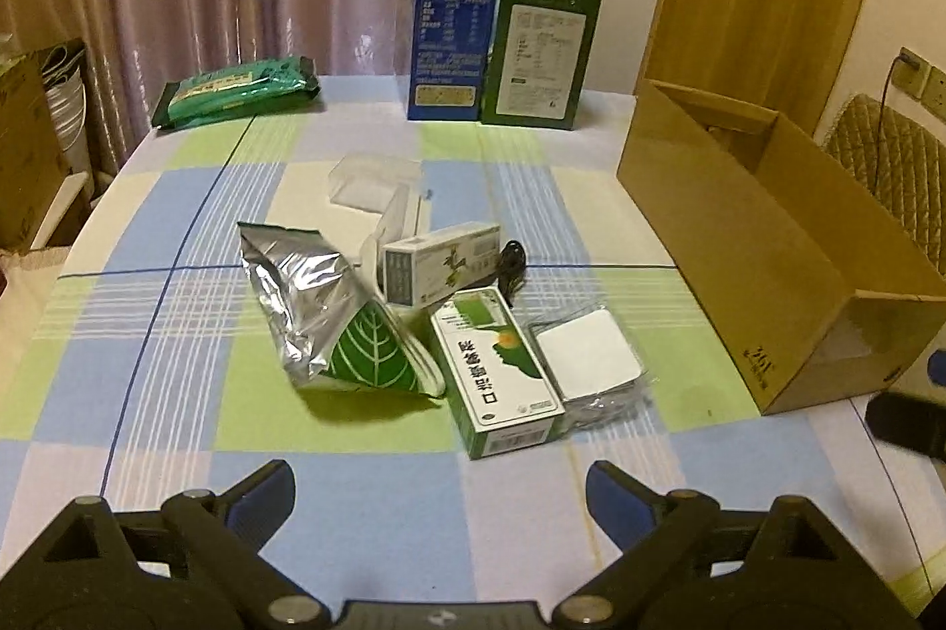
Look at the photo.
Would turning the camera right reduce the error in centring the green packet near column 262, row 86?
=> no
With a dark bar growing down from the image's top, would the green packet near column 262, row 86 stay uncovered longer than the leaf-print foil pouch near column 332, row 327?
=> no
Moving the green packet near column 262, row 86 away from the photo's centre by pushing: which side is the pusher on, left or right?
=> right
